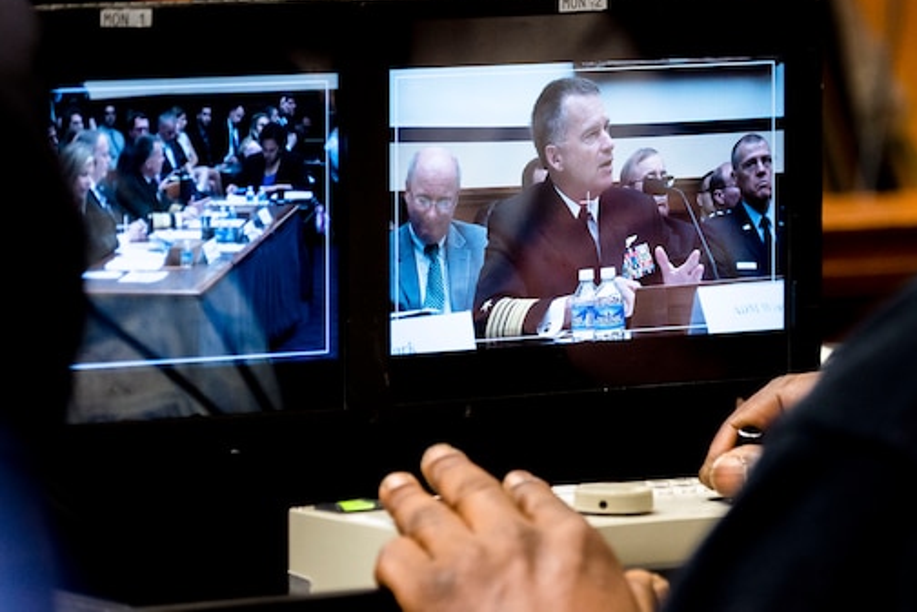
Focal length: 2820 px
what depth is the left monitor screen at
Report lengths in meters. Number only. -> 1.114
In this picture, how far from the camera is the video monitor at 650,104 in meters? Number only. -> 1.158
